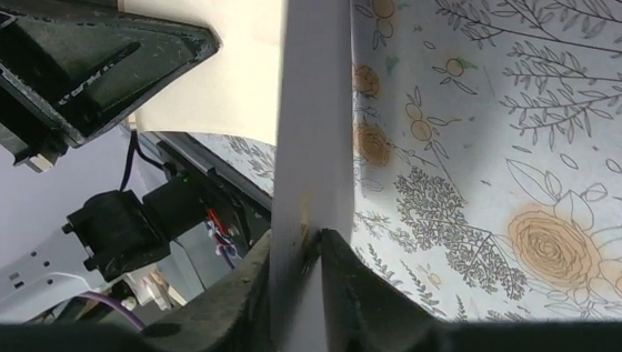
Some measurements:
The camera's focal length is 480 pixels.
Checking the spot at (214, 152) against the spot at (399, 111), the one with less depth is the spot at (399, 111).
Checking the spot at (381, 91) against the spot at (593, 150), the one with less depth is the spot at (593, 150).
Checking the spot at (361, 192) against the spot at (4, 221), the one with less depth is the spot at (361, 192).
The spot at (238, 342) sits 6 cm from the camera.
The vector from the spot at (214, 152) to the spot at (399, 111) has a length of 30 cm.
